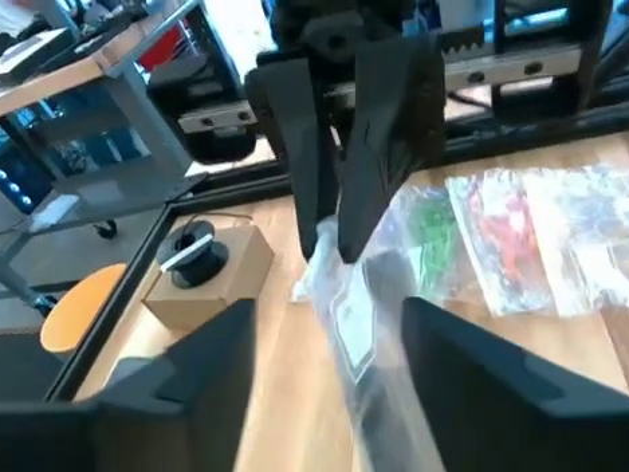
camera to the small cardboard box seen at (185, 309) distance pls
Options: 27.8 centimeters | 44.6 centimeters
44.6 centimeters
distance left right from fingers to the small cardboard box?
Options: left: 12.2 centimeters | right: 12.2 centimeters
left: 12.2 centimeters
